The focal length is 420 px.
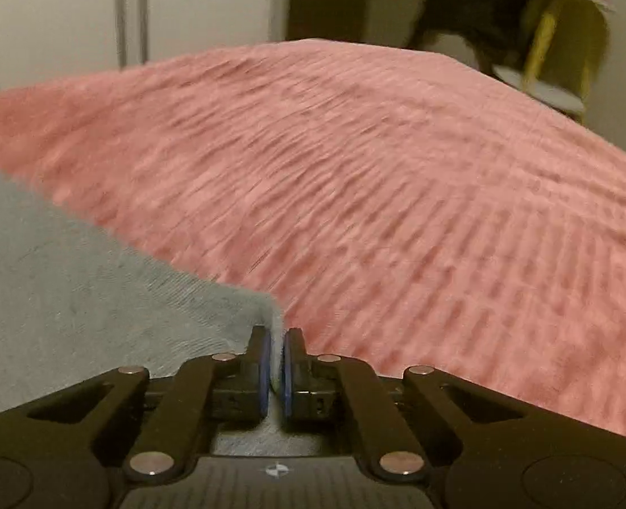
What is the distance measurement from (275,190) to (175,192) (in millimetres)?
49

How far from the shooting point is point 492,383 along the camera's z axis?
0.447 ft

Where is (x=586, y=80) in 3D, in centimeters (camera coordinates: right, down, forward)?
(109.5, -66.5, 130.5)

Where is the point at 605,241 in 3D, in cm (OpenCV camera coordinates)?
(17.6, -0.6, 20.8)

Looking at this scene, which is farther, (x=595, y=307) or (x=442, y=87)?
(x=442, y=87)

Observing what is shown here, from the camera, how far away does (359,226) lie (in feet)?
0.62

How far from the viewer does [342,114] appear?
0.28 m

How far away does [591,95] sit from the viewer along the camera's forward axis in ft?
4.45

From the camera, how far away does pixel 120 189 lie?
189 mm

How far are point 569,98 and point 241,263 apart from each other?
1673 millimetres

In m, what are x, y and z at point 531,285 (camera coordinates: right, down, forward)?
(0.100, 0.015, 0.175)

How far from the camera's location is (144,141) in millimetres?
226

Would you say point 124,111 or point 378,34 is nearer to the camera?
point 124,111

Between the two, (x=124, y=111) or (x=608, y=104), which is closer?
(x=124, y=111)

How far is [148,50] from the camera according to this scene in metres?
0.97

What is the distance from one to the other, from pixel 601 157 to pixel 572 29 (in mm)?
1468

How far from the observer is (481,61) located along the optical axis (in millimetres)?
1426

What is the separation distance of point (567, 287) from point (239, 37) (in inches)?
46.99

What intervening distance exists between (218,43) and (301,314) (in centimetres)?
115.5

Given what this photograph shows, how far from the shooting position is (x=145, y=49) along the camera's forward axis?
0.96 meters

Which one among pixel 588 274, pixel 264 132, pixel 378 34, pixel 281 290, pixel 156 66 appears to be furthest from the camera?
pixel 378 34

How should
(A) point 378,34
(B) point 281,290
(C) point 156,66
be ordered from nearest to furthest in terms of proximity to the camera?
(B) point 281,290
(C) point 156,66
(A) point 378,34

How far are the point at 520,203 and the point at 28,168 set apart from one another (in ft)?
0.92
